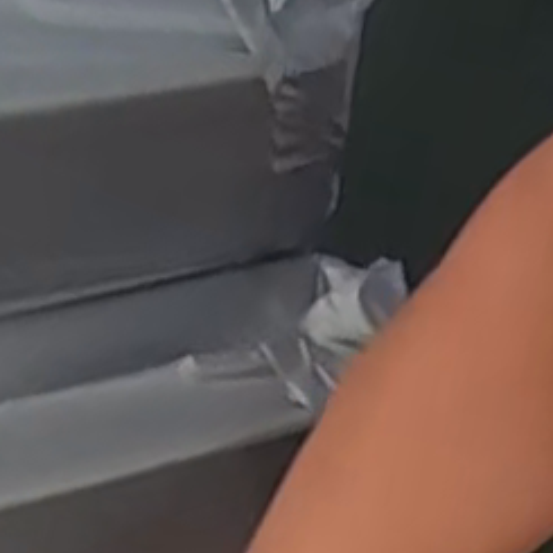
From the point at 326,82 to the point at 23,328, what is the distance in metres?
0.18

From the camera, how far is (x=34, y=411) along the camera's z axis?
1.945 feet

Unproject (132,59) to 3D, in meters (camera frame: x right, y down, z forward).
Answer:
(-0.056, -0.083, 0.525)

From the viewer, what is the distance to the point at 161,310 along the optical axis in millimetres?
618

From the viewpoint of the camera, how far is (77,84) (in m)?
0.52

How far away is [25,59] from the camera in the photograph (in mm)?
521

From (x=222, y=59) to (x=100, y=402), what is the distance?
0.548 feet

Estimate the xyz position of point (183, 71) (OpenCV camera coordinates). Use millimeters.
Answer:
(-36, -79, 527)

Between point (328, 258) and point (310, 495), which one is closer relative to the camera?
point (310, 495)

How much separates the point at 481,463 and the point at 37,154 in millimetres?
204

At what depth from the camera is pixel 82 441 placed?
1.940ft

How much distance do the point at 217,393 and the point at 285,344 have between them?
39 millimetres

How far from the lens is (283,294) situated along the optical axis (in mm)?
635

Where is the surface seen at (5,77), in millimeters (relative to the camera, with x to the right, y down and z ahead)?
(-104, -76, 517)

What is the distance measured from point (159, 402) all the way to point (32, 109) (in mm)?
153

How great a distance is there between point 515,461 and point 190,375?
178 mm

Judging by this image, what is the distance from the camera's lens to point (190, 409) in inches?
23.59

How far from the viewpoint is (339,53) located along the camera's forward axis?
541 millimetres

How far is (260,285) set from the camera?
0.64m
